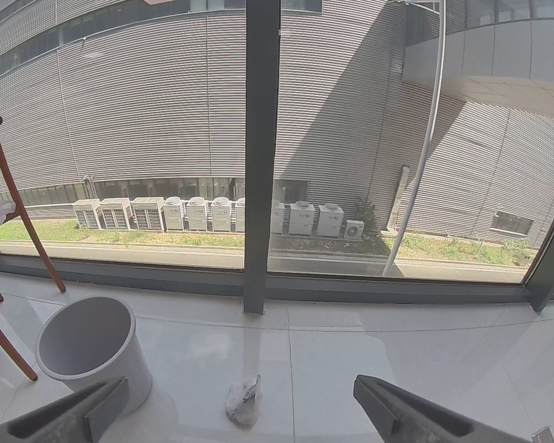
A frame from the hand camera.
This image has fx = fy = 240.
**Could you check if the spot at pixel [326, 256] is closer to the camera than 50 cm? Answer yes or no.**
no

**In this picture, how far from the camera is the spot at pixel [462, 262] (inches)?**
34.1 in

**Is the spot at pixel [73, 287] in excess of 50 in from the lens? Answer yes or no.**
no

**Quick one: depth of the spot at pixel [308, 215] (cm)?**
79.2 cm

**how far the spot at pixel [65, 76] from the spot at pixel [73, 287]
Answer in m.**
0.786 m

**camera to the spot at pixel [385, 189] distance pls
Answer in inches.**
29.8 in

